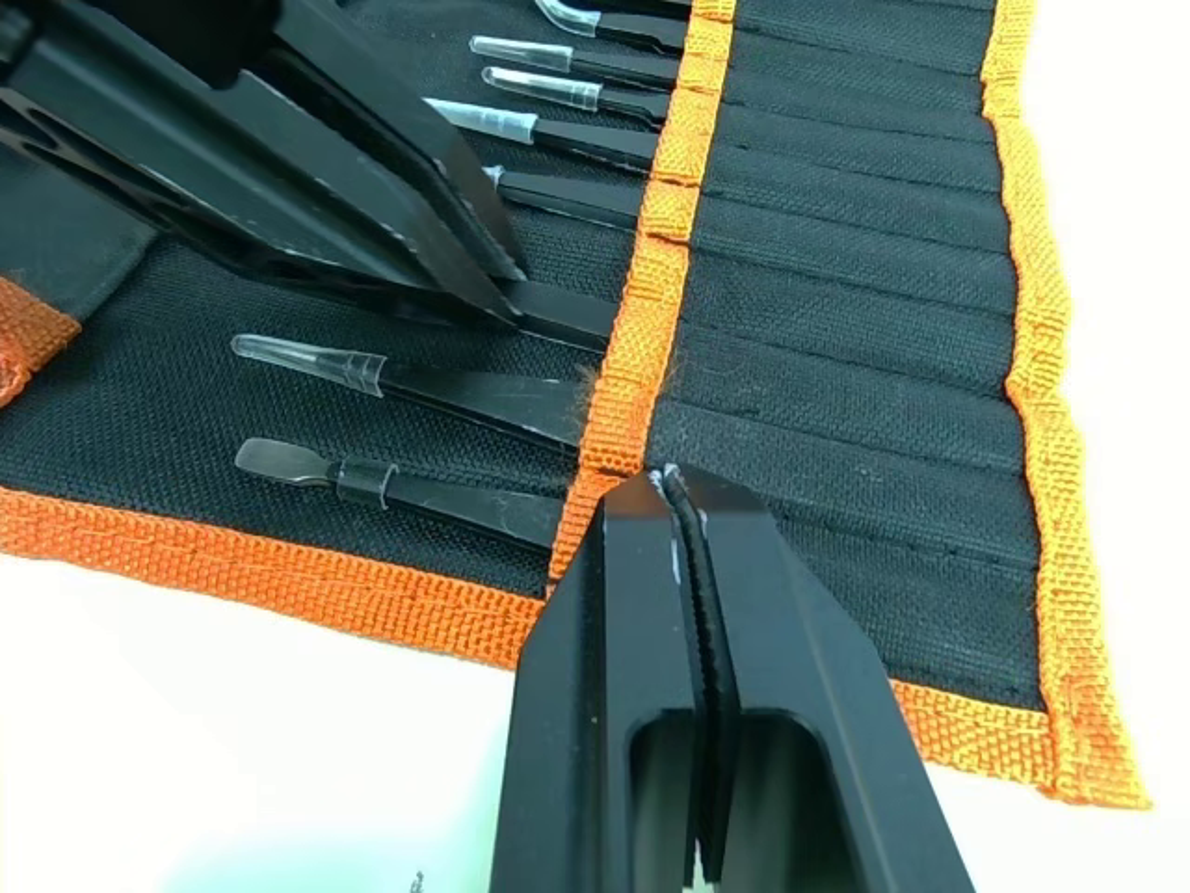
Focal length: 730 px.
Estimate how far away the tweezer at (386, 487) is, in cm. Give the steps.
True size: about 5.0 cm
Edges: (236, 454), (555, 526)
Size in the image = sqrt((555 - 236)^2 + (526 - 454)^2) = 327 px
Depth = focal length * true size / size in the image = 730 * 5.0 / 327 = 11.2 cm
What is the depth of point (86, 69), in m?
0.086
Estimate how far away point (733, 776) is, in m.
0.060
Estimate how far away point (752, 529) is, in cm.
7.5
